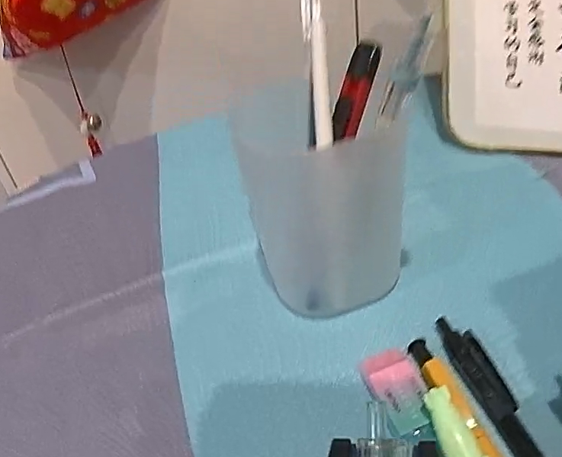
So how far is point (303, 173) from point (69, 438) in cm? No need to be exact.
17
hey which is further back, point (297, 159) or point (93, 5)
point (93, 5)
Estimate the camera's range to point (354, 181). In cm, please. No need to be exact.
18
Which one is more in the foreground, point (451, 190) or point (69, 438)?
point (69, 438)
Find the depth of point (303, 173). In cm, please. No need to be exact.
17
Give the depth of point (508, 3) relative to the camera. In cm, please. No need to be exact.
28
